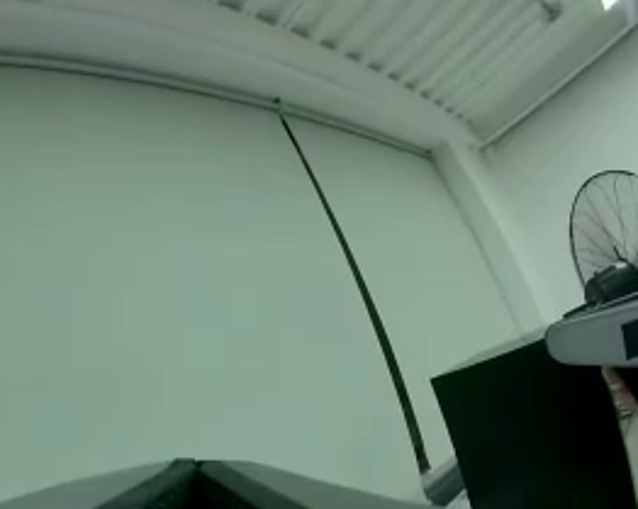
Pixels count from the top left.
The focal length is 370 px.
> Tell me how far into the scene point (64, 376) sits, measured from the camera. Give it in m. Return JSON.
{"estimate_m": 0.71}
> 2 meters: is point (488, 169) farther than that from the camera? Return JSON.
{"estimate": true}
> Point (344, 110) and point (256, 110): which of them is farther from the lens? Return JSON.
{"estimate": "point (344, 110)"}
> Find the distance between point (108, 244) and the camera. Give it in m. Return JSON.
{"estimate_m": 0.96}
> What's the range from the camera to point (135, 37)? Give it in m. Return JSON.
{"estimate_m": 1.30}
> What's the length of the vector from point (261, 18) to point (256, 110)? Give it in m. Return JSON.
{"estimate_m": 0.53}
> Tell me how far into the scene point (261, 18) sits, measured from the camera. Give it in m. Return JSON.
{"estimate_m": 1.83}
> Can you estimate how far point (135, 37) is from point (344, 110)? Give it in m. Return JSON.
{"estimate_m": 1.38}
